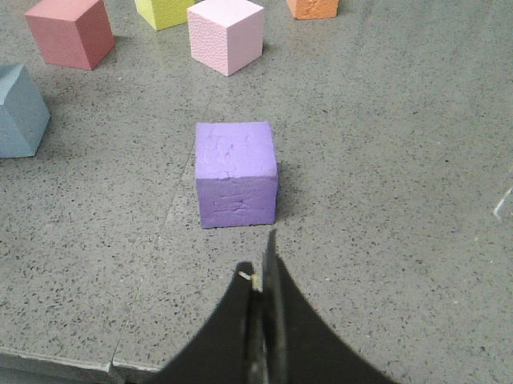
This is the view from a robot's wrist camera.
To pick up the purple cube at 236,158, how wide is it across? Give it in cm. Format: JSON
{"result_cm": 5.7}

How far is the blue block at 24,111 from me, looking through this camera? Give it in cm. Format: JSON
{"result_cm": 35.4}

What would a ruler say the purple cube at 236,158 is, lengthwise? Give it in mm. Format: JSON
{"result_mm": 80}

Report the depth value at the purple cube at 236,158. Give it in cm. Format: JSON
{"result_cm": 28.5}

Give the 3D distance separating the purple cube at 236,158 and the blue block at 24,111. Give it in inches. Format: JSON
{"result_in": 8.2}

